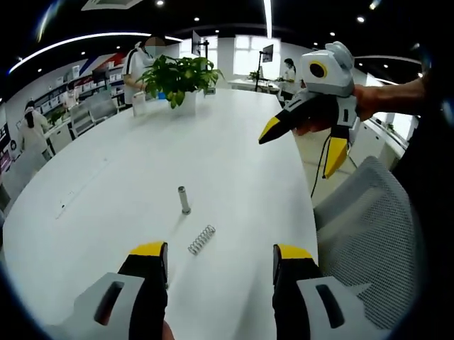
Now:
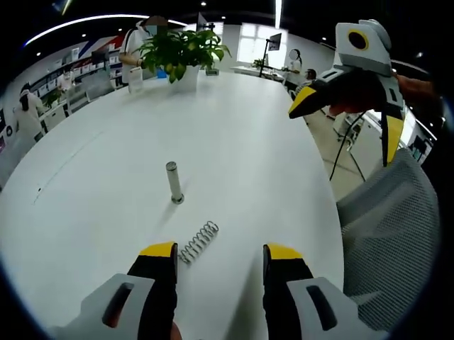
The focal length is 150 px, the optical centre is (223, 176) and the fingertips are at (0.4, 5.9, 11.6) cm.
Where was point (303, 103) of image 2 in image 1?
[270, 131]
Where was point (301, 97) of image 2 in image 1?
[269, 126]
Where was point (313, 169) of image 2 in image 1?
[295, 181]
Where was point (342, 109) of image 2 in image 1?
[307, 129]
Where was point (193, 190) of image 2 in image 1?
[197, 205]
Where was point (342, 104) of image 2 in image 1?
[308, 125]
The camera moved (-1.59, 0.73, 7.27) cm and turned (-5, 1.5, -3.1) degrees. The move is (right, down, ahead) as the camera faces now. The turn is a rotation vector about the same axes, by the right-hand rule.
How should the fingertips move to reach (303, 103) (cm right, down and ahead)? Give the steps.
In image 1: (270, 131)
Lens distortion: too large to triangulate
Estimated depth ≈ 13.5 cm
Right of the camera ≈ 8.9 cm
Down from the camera ≈ -8.2 cm
Offset = (right, down, depth) − fingertips = (8.9, -8.2, 13.5) − (0.4, 5.9, 11.6) = (8.5, -14.1, 1.9) cm
Between the fingers? no
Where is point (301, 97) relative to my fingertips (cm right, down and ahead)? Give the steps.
In image 1: (269, 126)
Lens distortion: too large to triangulate
Estimated depth ≈ 13.7 cm
Right of the camera ≈ 9.0 cm
Down from the camera ≈ -9.1 cm
Offset = (right, down, depth) − fingertips = (9.0, -9.1, 13.7) − (0.4, 5.9, 11.6) = (8.6, -15.0, 2.1) cm
Between the fingers? no
